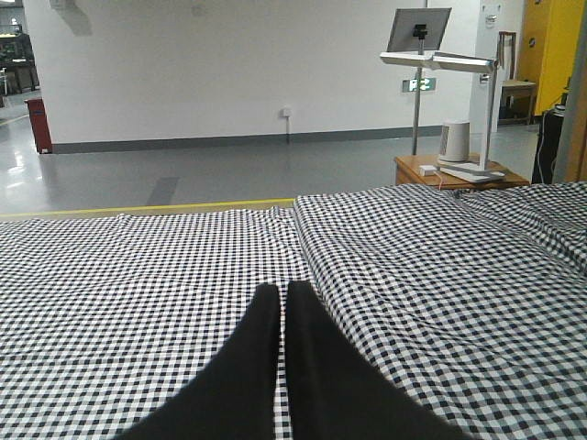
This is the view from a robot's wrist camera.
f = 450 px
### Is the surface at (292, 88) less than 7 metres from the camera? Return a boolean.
true

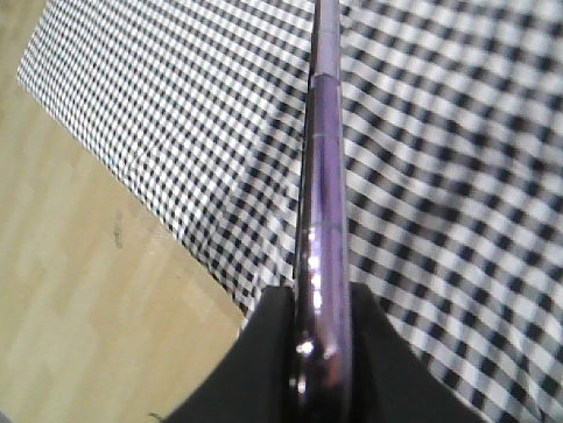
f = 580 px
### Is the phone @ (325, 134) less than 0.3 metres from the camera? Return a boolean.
true

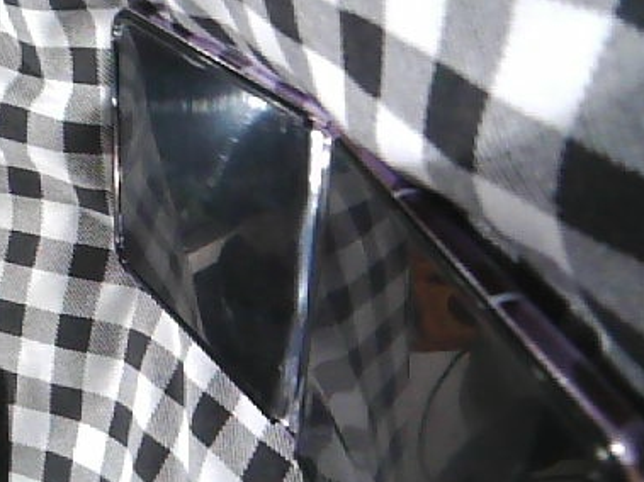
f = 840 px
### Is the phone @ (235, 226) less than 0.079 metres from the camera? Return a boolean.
false

